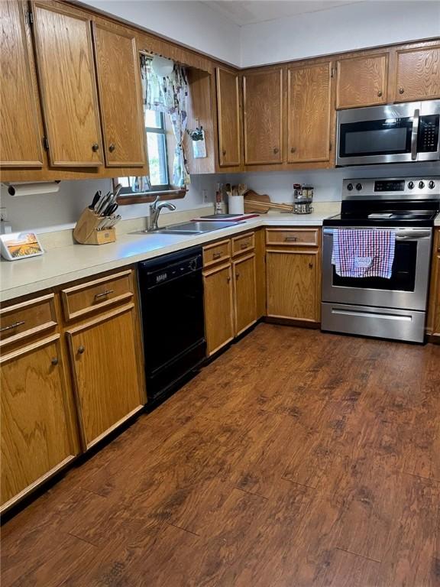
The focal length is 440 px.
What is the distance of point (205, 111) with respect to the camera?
11.4ft

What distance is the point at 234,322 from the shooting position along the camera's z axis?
3.38 metres

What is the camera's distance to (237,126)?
12.5 ft

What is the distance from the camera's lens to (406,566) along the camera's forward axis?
57.6 inches

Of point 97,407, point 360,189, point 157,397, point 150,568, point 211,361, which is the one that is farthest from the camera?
point 360,189

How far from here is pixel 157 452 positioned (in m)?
2.14

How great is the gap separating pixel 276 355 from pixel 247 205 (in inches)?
65.1

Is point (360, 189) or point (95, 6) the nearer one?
point (95, 6)

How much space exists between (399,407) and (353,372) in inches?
18.9

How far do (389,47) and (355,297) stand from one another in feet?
6.17

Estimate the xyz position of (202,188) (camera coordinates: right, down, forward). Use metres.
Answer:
(-0.16, -0.95, 3.93)

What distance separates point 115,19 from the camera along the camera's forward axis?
2412 mm

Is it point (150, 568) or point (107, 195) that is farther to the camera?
point (107, 195)

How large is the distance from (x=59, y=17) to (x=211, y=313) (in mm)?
1887

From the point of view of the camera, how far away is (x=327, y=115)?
11.6 feet

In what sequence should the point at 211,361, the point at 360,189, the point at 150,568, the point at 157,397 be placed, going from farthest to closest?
the point at 360,189, the point at 211,361, the point at 157,397, the point at 150,568

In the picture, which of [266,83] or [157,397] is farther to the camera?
[266,83]

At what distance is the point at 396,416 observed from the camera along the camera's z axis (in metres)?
2.36

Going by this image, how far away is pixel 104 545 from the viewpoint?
63.1 inches

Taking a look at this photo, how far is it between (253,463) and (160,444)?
492 millimetres

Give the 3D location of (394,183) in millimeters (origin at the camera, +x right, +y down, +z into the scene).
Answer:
(1429, -904, 3566)

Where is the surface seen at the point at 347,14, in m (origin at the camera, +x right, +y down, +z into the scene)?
(0.97, -2.12, 3.31)

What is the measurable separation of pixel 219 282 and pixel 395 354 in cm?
137
